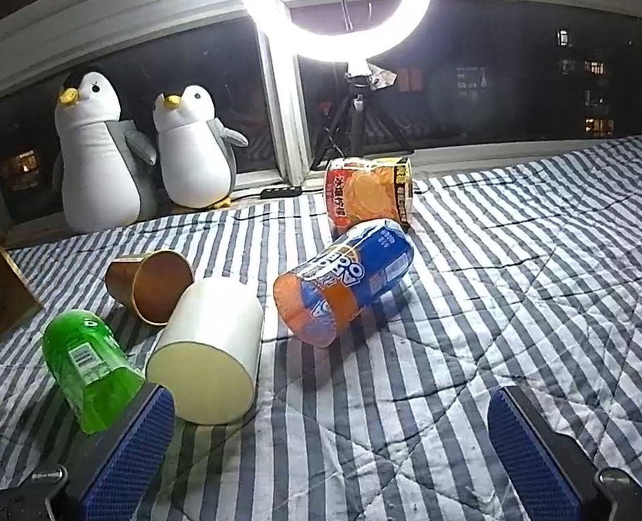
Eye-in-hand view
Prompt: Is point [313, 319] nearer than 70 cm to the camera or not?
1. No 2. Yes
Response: 2.

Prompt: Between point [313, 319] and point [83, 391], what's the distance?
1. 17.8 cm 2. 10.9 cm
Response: 1.

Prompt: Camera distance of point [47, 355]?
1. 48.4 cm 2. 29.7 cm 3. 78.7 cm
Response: 2.

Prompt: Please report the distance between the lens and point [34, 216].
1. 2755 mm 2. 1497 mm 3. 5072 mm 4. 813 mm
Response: 4.

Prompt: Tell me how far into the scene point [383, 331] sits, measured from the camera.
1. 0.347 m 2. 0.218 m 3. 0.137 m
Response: 1.

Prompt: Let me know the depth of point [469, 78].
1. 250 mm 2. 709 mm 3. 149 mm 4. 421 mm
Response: 2.

